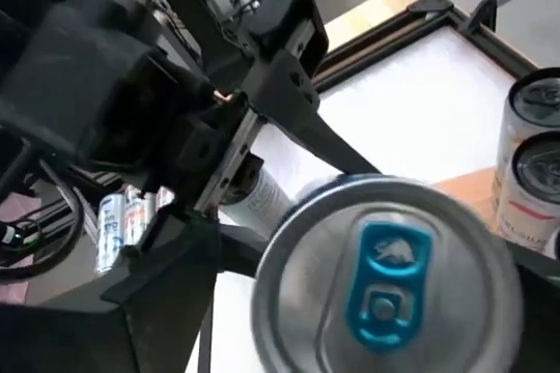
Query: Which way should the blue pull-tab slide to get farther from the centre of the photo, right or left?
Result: Right
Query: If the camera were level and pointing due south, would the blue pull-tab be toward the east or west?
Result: West
